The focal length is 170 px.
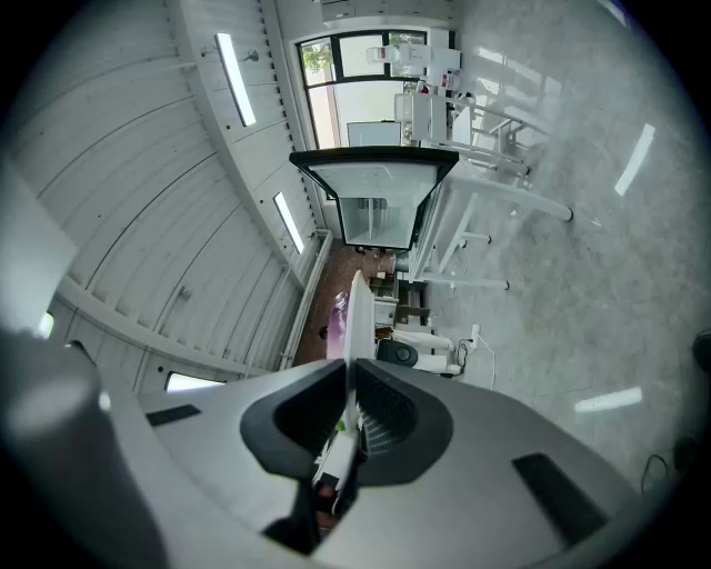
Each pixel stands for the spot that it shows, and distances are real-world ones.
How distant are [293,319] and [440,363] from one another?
3.04 meters

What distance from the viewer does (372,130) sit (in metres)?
2.39

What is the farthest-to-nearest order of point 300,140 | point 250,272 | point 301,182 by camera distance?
point 301,182
point 300,140
point 250,272

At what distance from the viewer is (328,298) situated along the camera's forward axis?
393.5 centimetres

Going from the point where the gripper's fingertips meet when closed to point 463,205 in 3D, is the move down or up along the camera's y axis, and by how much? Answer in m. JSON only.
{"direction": "up", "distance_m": 0.459}

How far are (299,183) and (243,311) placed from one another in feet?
9.53

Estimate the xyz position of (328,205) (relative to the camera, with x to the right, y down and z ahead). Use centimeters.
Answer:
(-68.5, -198.5, 413.4)

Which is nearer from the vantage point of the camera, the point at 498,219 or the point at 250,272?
the point at 498,219

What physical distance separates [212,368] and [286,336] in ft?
5.87

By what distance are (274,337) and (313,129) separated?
4347 millimetres

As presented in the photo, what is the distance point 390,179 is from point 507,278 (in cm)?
123.9

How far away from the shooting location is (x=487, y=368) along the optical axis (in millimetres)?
1129

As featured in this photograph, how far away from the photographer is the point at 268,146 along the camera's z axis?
2153 millimetres

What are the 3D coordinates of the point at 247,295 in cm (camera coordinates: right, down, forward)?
(-164.7, 21.4, 232.1)

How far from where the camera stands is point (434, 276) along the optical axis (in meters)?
1.14

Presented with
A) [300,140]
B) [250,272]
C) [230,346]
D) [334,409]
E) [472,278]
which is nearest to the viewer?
[334,409]

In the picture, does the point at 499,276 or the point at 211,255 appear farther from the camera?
the point at 211,255

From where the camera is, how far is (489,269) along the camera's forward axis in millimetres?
1325

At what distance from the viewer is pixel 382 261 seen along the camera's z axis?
14.222 feet

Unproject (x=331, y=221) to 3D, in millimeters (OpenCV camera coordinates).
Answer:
(-647, -1676, 4562)

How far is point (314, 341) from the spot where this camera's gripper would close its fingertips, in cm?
360.2

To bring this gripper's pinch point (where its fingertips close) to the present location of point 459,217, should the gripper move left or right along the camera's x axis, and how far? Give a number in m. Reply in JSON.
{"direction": "right", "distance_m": 0.596}

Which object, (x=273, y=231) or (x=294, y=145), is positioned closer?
(x=273, y=231)

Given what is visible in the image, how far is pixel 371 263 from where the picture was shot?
14.278 ft

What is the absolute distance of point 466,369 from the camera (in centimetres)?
146.2

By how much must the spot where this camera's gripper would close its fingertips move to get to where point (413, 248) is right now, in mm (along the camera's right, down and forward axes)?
(427, -285, 1036)

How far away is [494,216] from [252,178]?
3.06 m
